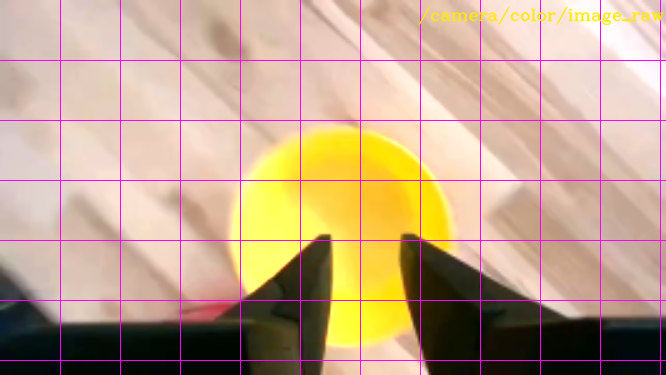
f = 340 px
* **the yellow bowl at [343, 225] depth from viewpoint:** 228 mm
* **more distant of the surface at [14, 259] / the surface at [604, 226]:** the surface at [14, 259]
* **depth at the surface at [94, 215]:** 253 mm
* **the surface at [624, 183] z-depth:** 211 mm
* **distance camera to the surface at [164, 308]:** 256 mm
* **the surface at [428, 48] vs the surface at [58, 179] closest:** the surface at [428, 48]
